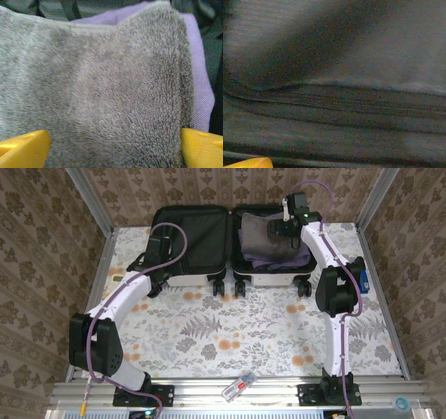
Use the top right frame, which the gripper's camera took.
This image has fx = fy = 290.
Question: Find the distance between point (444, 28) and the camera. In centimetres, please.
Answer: approximately 17.6 centimetres

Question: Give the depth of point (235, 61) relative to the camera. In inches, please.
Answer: approximately 7.1 inches

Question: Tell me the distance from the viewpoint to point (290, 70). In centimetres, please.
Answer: approximately 17.8 centimetres

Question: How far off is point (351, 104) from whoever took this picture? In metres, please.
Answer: approximately 0.163 metres

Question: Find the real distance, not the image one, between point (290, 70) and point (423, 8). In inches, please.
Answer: approximately 3.7 inches

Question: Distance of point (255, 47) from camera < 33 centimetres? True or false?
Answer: true

